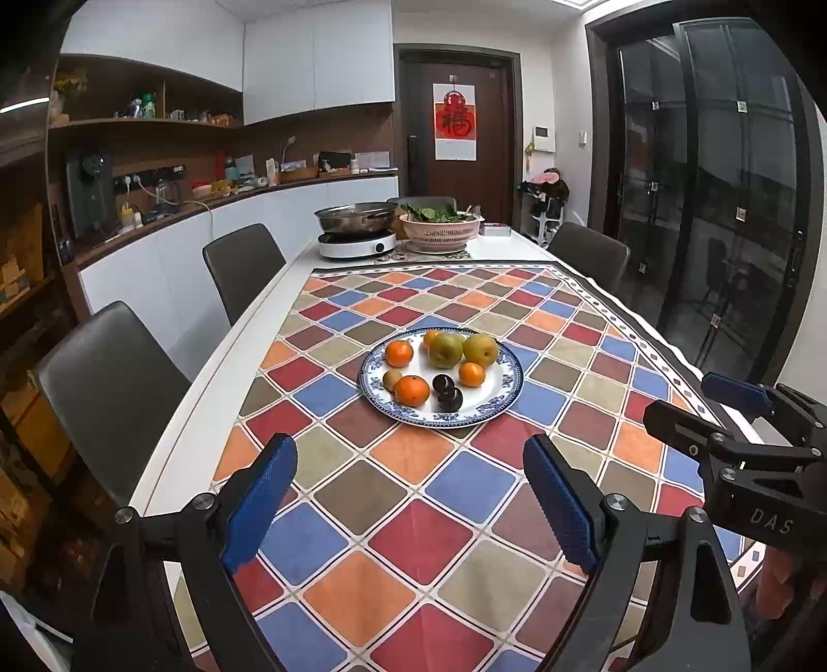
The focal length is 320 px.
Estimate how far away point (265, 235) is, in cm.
102.4
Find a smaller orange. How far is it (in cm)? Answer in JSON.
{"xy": [397, 351], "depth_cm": 43.5}
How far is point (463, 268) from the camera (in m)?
0.82
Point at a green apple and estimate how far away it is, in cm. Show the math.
Location: (480, 348)
Opposite edges: (465, 342), (497, 356)
Apparent size = √((497 − 465)² + (356 − 342)²) = 35 px
Physical size ≈ 4.9 cm
Depth = focal length × physical size / apparent size = 320 × 4.9 / 35 = 44.8 cm
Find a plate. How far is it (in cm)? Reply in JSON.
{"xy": [484, 402], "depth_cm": 37.6}
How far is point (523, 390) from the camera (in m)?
0.40
